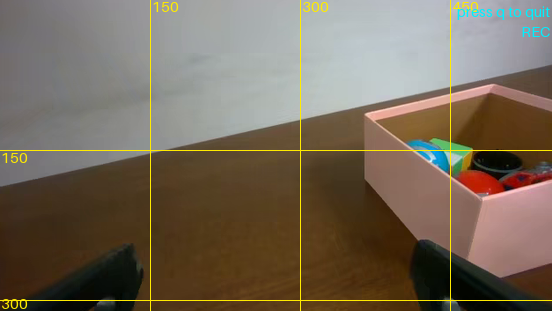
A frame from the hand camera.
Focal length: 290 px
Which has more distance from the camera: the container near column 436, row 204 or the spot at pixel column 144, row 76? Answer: spot at pixel column 144, row 76
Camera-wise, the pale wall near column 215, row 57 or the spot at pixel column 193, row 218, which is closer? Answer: spot at pixel column 193, row 218
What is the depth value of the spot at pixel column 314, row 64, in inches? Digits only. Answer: 23.5
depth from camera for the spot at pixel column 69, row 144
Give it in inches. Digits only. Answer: 23.0
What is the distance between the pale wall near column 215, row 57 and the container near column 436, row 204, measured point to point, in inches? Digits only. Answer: 18.3
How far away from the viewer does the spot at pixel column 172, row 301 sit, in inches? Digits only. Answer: 11.4
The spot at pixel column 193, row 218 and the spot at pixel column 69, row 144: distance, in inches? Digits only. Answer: 14.8
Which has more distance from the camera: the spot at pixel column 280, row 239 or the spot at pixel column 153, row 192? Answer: spot at pixel column 153, row 192
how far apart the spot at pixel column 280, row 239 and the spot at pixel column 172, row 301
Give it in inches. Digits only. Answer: 5.2
